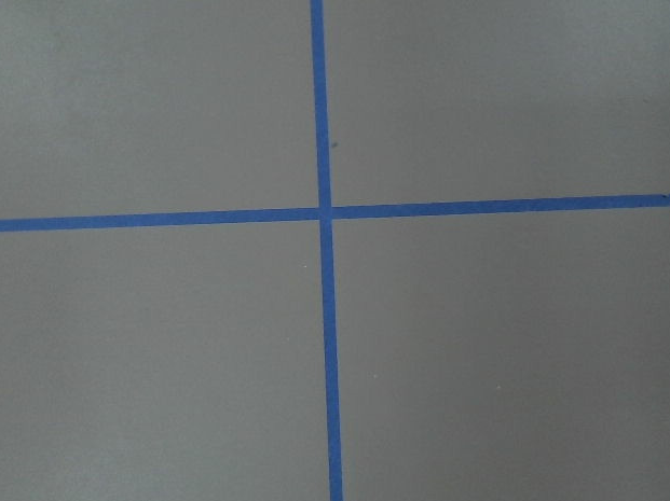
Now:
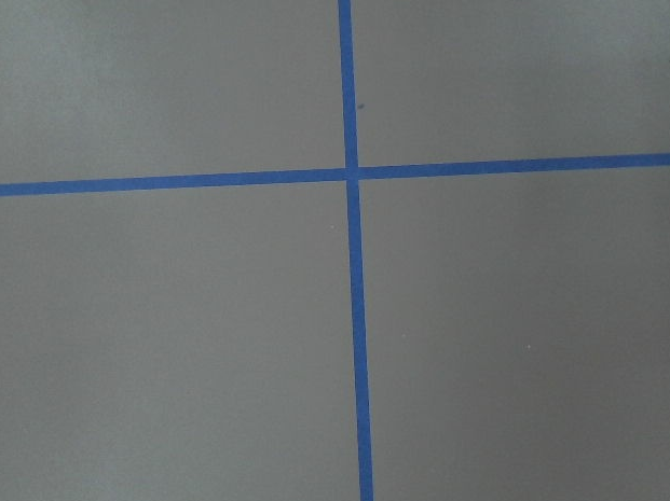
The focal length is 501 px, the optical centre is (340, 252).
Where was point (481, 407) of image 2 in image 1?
[451, 447]
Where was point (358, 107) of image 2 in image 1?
[332, 145]
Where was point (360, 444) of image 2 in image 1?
[332, 482]
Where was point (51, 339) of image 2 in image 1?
[26, 377]
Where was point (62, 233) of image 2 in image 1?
[35, 270]
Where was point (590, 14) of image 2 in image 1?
[566, 52]
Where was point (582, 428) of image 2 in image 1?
[549, 467]
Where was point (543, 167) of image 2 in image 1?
[516, 208]
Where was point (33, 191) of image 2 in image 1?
[7, 228]
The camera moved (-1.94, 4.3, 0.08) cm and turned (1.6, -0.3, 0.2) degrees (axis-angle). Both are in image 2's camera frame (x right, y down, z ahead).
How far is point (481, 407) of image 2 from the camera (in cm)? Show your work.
Match in image 1: (451, 447)
Lens distortion: small
Corrected for the turn = (451, 447) rotated by (-1.6, 0.3, -0.2) degrees = (456, 463)
Shift in y = 463 − 407 = 56 px
Pixels from centre = 463 − 252 = 211 px
Depth = (focal length × move down − pixels from centre × move ahead) / shift = (501 × 4.3 − 211 × 0.08) / 56 = (2154.3 − 16.88) / 56 = 2137.42 / 56 = 38.2 cm
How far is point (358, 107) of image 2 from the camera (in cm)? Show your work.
Match in image 1: (332, 145)
Lens distortion: small
Corrected for the turn = (332, 145) rotated by (-1.6, 0.3, -0.2) degrees = (334, 160)
Shift in y = 160 − 107 = 53 px
Pixels from centre = 160 − 252 = -92 px
Depth = (focal length × move down − pixels from centre × move ahead) / shift = (501 × 4.3 − (-92) × 0.08) / 53 = (2154.3 − (-7.36)) / 53 = 2161.66 / 53 = 40.8 cm
